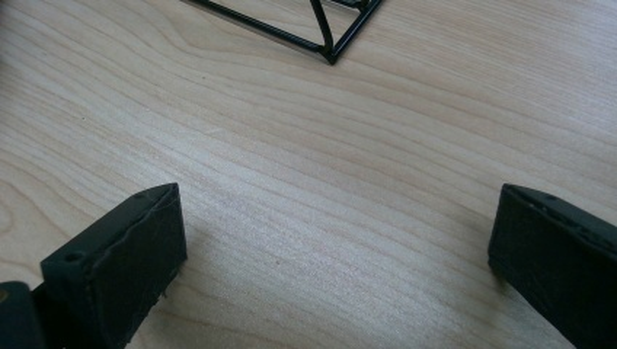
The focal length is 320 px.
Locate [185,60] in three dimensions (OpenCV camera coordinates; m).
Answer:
(-0.052, -0.048, 0.133)

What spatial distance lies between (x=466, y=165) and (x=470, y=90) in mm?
34

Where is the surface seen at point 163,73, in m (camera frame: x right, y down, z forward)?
(-0.060, -0.042, 0.130)

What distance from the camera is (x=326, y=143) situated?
11.4 cm

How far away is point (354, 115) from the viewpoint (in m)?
0.119

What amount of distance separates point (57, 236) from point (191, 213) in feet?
0.138

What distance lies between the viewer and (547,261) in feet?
0.222

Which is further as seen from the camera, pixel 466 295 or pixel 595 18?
pixel 595 18

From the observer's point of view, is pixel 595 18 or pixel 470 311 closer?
pixel 470 311

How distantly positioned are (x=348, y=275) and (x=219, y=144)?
0.063 m

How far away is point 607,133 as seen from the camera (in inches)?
4.52

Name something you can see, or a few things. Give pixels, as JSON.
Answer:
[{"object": "wire rack", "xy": [331, 53]}]

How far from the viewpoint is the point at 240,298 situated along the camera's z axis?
0.091m

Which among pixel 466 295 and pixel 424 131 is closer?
pixel 466 295

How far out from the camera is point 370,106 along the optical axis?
121 mm

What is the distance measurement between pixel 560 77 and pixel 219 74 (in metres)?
0.139

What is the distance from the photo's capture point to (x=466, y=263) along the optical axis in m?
0.095

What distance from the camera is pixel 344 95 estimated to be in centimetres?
12.4
